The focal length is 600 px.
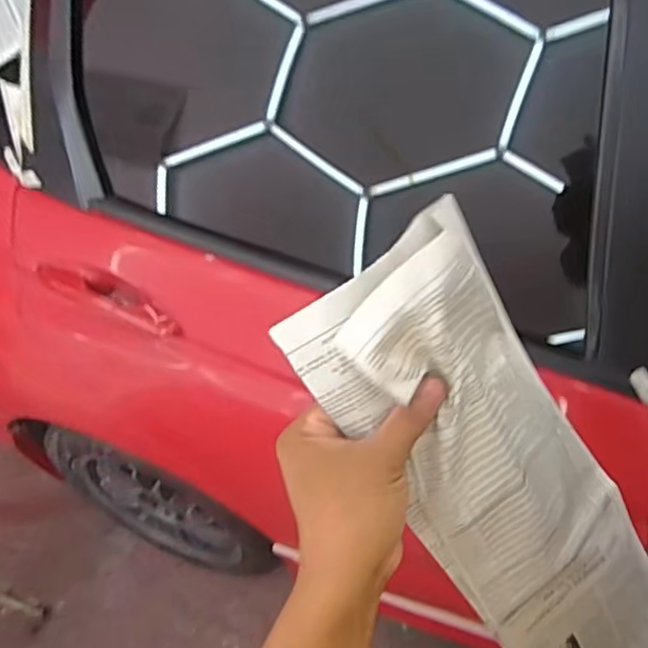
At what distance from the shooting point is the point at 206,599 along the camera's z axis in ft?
5.27

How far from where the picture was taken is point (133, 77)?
2.00 meters

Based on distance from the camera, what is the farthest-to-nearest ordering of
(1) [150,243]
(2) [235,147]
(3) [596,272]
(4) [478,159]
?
(2) [235,147]
(4) [478,159]
(1) [150,243]
(3) [596,272]

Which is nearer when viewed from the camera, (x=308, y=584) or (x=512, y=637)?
(x=308, y=584)

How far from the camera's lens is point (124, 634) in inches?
62.64

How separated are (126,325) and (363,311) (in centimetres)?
75.6

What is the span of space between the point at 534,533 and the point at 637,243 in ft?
1.06

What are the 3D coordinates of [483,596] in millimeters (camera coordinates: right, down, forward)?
(114, 197, 393)

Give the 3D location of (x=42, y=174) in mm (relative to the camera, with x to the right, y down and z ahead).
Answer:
(-368, -190, 986)

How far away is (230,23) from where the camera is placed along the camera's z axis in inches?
76.95

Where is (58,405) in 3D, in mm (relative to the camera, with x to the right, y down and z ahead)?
(-515, 183, 1354)

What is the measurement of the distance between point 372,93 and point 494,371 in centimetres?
145.1

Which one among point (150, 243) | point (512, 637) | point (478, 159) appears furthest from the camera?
point (478, 159)

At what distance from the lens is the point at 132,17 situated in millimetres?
1950

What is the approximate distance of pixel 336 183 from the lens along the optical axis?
1779 millimetres

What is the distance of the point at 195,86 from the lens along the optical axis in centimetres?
210.8

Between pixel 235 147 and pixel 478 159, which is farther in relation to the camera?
pixel 235 147

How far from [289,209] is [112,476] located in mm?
855

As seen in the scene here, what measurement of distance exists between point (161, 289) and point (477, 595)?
0.67m

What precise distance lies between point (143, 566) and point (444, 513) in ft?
5.31

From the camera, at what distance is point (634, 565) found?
448mm

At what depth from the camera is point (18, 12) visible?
3.016ft

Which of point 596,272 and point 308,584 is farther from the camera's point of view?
point 596,272
